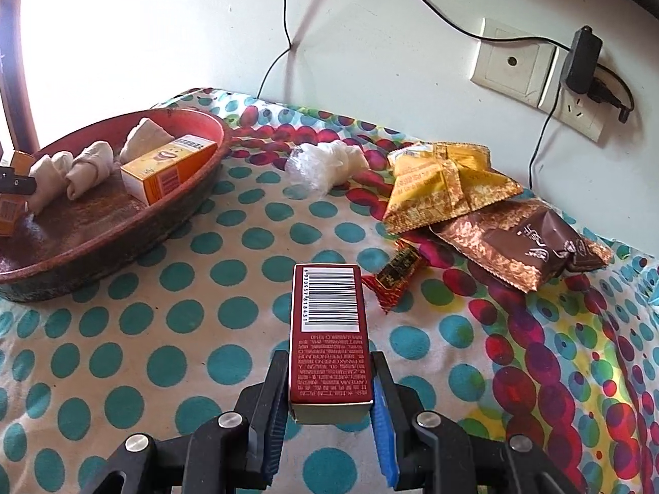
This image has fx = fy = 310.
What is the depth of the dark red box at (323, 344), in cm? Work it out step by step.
Actual span ≈ 2.7 cm
Opposite edges: (290, 344), (367, 344)
Apparent span = 367 - 290 = 77 px
Distance = focal length · actual span / apparent span = 310 · 2.7 / 77 = 10.9 cm
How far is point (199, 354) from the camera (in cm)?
15.9
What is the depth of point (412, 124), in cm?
34.9
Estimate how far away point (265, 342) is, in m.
0.17
